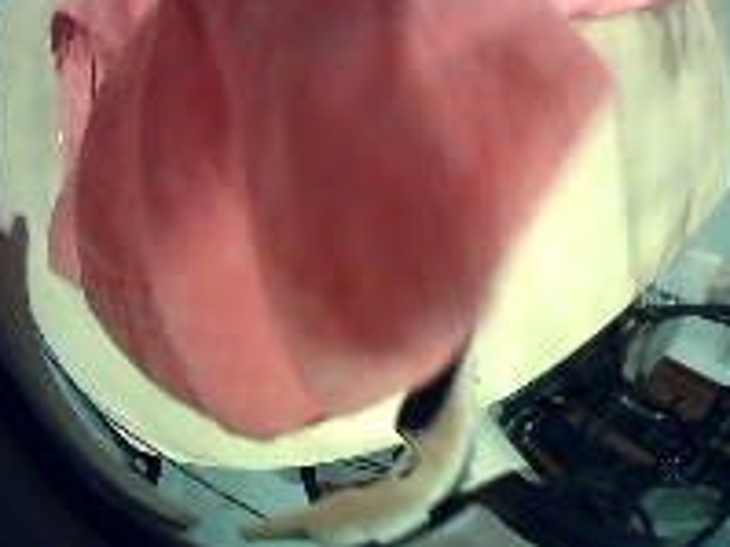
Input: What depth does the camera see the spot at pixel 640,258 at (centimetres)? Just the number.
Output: 25.3
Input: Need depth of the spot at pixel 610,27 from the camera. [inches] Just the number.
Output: 4.2
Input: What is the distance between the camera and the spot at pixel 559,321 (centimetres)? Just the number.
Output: 25.6
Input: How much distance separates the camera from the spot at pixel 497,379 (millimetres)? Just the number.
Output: 275
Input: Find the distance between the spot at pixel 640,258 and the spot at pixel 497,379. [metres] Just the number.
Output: 0.231
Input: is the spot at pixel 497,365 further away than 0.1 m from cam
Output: Yes.
